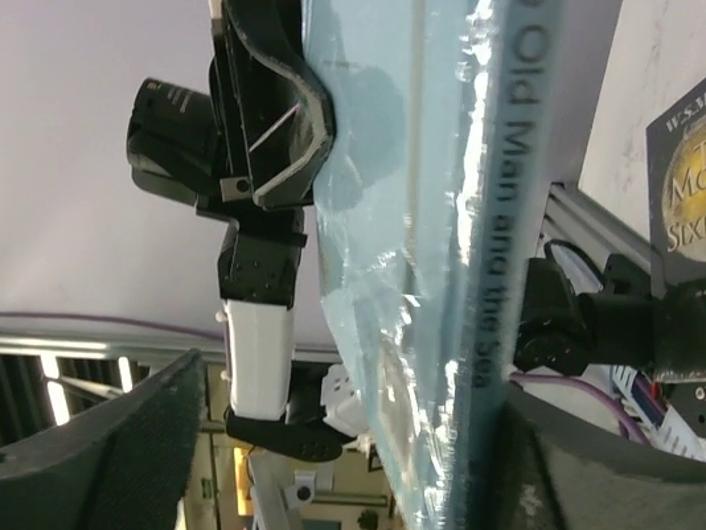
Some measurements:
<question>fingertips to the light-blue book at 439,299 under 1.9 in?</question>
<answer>No</answer>
